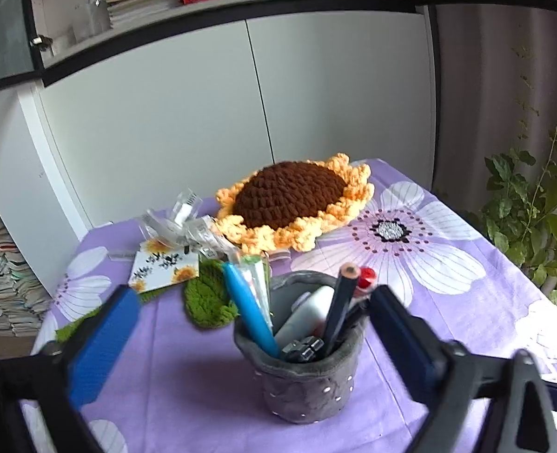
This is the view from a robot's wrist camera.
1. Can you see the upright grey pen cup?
yes
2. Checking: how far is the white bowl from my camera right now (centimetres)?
No white bowl in view, so I can't say.
